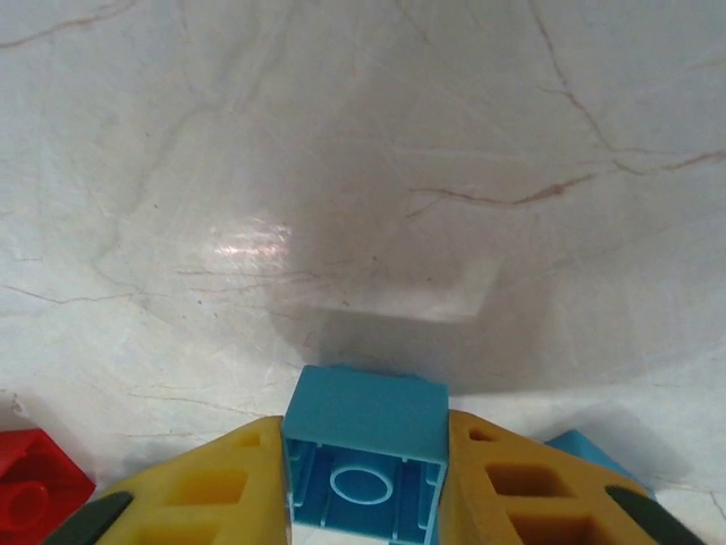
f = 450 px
[request] Where along the depth axis is pixel (631,328), counting from the camera?
[reply] Roughly 0.085 metres
[request] Can you estimate how far pixel (237,198) is from pixel (666,167)?
[reply] Roughly 0.073 metres
[request] Check which of pixel (666,167) and pixel (273,413) is farther from the camera.
[reply] Pixel (273,413)
[request] For this image, determine the depth of pixel (237,198).
[reply] Roughly 0.084 metres
[request] Is the blue brick at (365,424) at less than 0.14 metres from the camera? Write 1 for yes and 0 for no.
[reply] 1
[request] Tell which is farther away: pixel (657,303) or pixel (76,323).
[reply] Pixel (76,323)
[request] Kindly provide the distance between pixel (87,142) and pixel (76,323).
[reply] Roughly 0.050 metres
